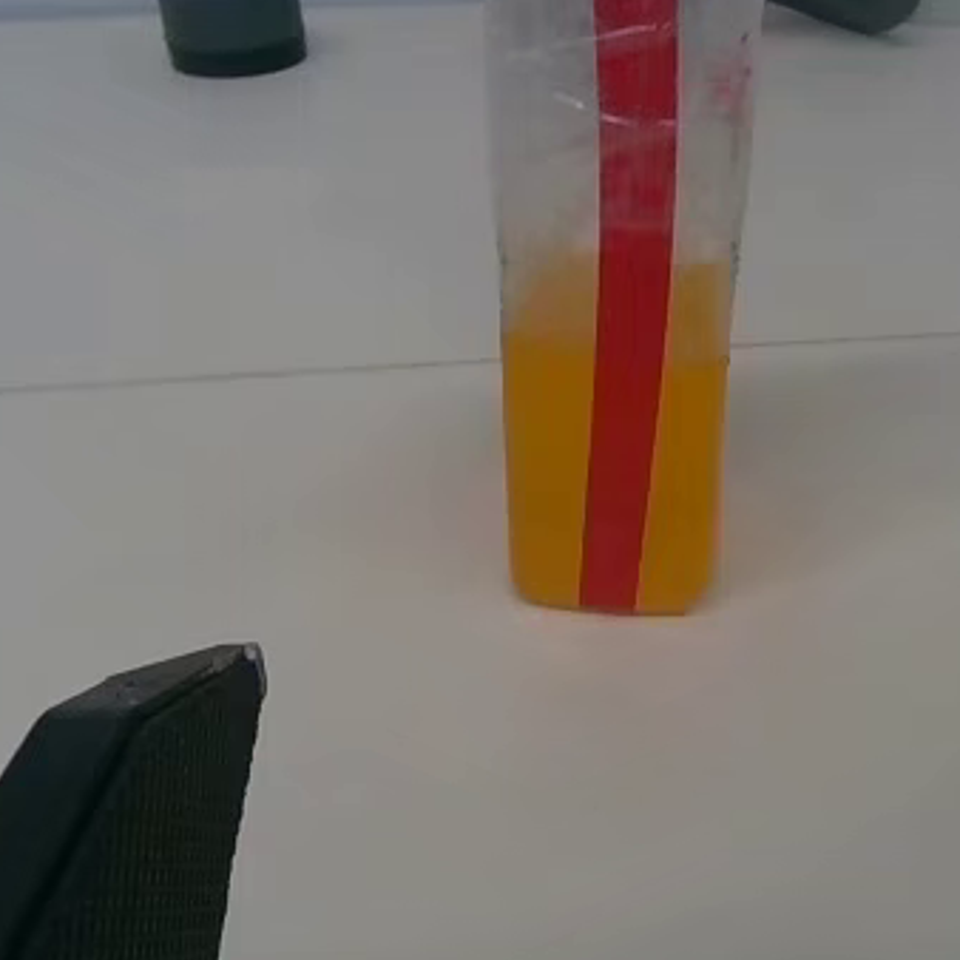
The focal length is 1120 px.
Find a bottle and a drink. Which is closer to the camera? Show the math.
Bottle: at (617, 268), depth ≈ 18.4 cm
Drink: at (566, 472), depth ≈ 20.5 cm
Comparison: 18.4 < 20.5
Closer to the camera: bottle
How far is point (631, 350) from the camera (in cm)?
19.1
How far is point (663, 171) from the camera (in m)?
0.175
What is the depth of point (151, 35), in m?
0.539
